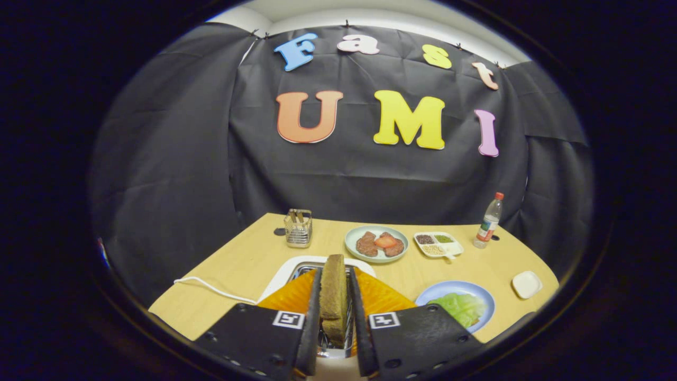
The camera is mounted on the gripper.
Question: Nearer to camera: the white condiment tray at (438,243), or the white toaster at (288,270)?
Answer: the white toaster

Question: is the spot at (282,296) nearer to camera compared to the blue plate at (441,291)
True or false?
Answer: true

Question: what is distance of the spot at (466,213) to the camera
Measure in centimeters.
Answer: 78.4 cm

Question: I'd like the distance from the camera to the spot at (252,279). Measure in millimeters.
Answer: 312 mm

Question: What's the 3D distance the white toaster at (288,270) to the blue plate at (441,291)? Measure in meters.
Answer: 0.339 m

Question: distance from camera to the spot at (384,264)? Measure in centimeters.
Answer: 42.3 cm

